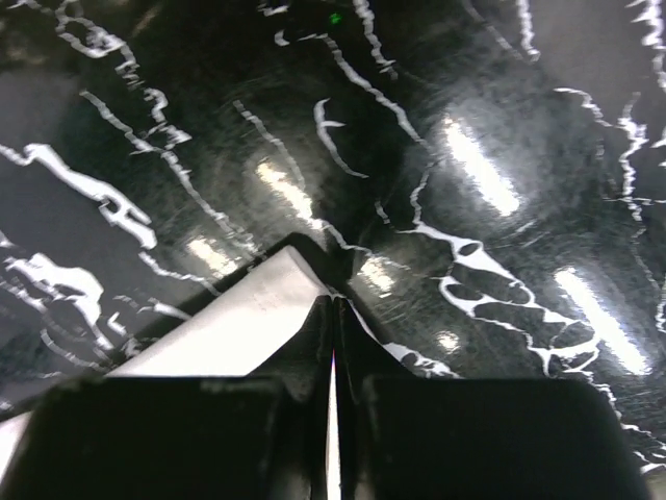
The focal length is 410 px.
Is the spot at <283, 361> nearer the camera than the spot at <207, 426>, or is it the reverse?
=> the spot at <207, 426>
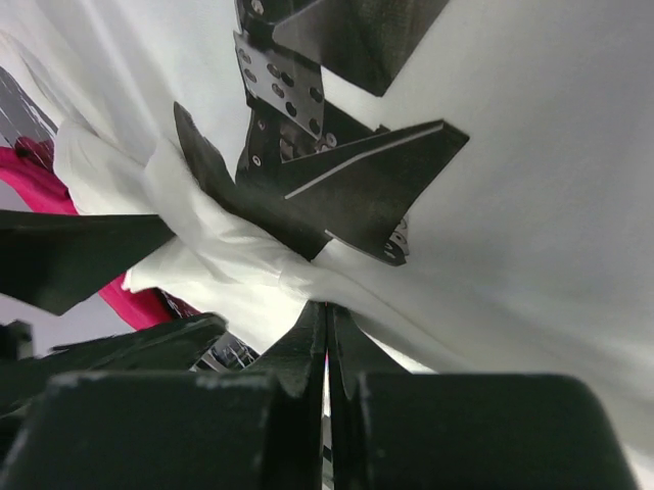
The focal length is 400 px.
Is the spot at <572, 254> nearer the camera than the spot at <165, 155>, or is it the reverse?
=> the spot at <572, 254>
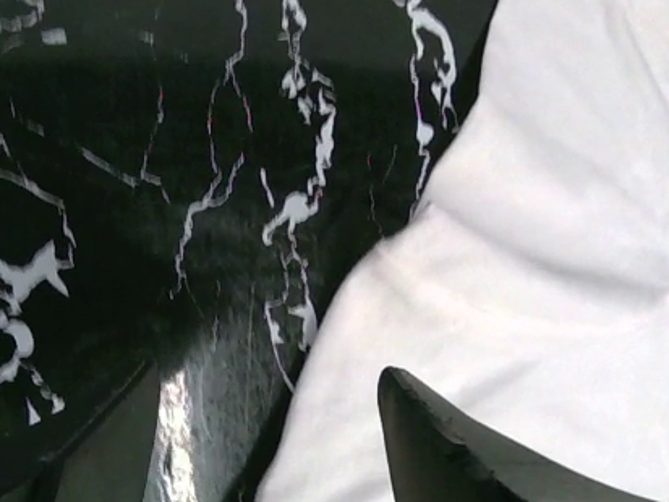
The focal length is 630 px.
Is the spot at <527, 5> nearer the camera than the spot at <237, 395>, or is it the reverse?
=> the spot at <237, 395>
